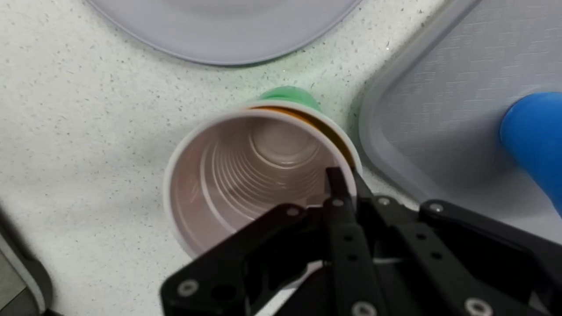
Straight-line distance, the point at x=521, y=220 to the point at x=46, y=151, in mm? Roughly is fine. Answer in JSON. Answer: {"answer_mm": 474}
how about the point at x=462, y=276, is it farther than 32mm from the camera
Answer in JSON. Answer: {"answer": true}
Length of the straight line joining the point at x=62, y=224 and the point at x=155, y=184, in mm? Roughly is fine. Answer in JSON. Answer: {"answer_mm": 135}
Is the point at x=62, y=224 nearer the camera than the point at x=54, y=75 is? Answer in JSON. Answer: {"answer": false}
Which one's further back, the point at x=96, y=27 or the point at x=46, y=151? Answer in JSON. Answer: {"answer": "point at x=46, y=151"}
